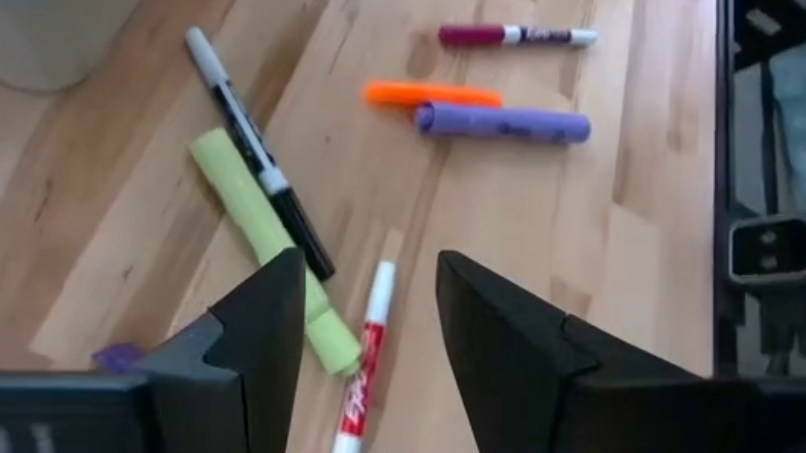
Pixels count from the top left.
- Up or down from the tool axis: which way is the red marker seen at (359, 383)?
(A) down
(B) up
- (A)
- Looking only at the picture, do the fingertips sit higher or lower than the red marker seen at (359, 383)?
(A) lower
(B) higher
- (B)
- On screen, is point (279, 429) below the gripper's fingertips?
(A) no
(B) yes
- (B)
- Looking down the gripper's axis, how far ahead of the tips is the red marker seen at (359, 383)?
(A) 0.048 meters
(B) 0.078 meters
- (B)
